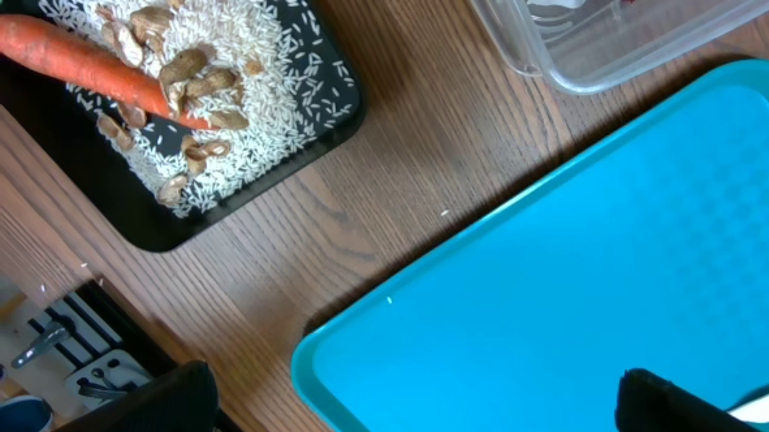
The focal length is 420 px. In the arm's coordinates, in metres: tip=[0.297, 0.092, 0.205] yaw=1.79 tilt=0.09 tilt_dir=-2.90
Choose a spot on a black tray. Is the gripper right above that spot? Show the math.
Black tray: pixel (35, 98)
Where the gripper would land: (418, 175)
Offset right in the image: about -0.250 m
Offset up in the image: about 0.051 m
Image right, in the arm's axes = (cos(yaw), sin(yaw)) = (cos(1.79), sin(1.79)) = (-0.217, 0.976)
Image up, in the arm's axes = (-sin(yaw), cos(yaw)) = (-0.976, -0.217)
Move = offset right * image right + offset up * image up = -0.250 * (-0.217, 0.976) + 0.051 * (-0.976, -0.217) = (0.004, -0.255) m
New position = tip + move = (0.297, 0.092) + (0.004, -0.255) = (0.301, -0.163) m
Distance to move = sqrt(0.004^2 + (-0.255)^2) = 0.255 m
Lined up (within 0.02 m)? 0.255 >= 0.02, so no
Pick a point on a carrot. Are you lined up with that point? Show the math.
Carrot: pixel (50, 51)
Where the gripper would land: (418, 175)
Offset right in the image: about -0.217 m
Offset up in the image: about 0.077 m
Image right, in the arm's axes = (cos(yaw), sin(yaw)) = (cos(1.79), sin(1.79)) = (-0.217, 0.976)
Image up, in the arm's axes = (-sin(yaw), cos(yaw)) = (-0.976, -0.217)
Move = offset right * image right + offset up * image up = -0.217 * (-0.217, 0.976) + 0.077 * (-0.976, -0.217) = (-0.028, -0.229) m
New position = tip + move = (0.297, 0.092) + (-0.028, -0.229) = (0.269, -0.137) m
Distance to move = sqrt((-0.028)^2 + (-0.229)^2) = 0.231 m
Lined up (within 0.02 m)? 0.231 >= 0.02, so no
